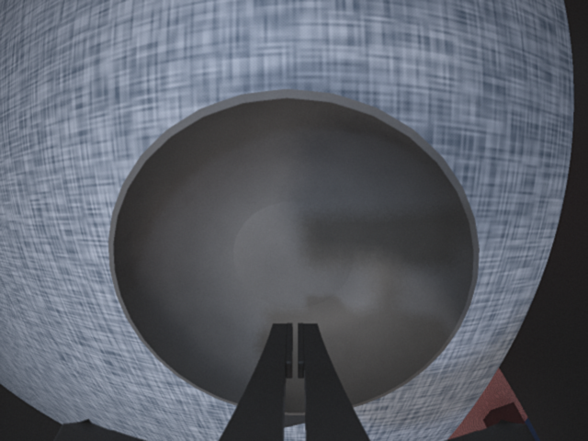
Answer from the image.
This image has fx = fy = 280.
Query: Would you say the surface at (61, 239) lies more than 7 centimeters from where the camera is?
Result: yep
Query: Would you say the bowl at pixel (293, 243) lies more than 40 centimeters from where the camera is?
Result: nope
Query: Would you say the surface at (72, 390) lies more than 12 centimeters from where the camera is?
Result: yep
Query: Would you say the surface at (341, 237) lies more than 21 centimeters from where the camera is?
Result: nope
Query: Would you say the surface at (163, 287) lies more than 30 centimeters from where the camera is?
Result: nope
Query: Would you say the surface at (431, 198) lies more than 25 centimeters from where the camera is?
Result: nope
Query: Find the depth of the surface at (215, 73). Measure in centimetres. Digits only.
Result: 12.4
Query: Tell me the distance from the viewpoint to the surface at (79, 279). Measure in centimetres. Digits only.
Result: 17.5
